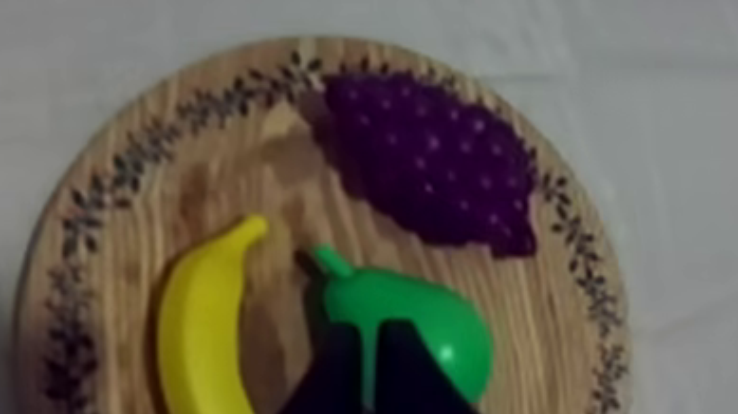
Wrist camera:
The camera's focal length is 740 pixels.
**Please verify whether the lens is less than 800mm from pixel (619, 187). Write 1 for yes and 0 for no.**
1

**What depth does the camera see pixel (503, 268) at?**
I'd estimate 40.1cm.

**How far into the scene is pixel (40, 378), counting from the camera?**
28.6cm or so.

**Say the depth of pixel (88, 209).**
31.3cm from the camera.

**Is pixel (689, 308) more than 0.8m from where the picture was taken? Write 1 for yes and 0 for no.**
0

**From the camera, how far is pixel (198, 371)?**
Somewhere near 28.8cm.

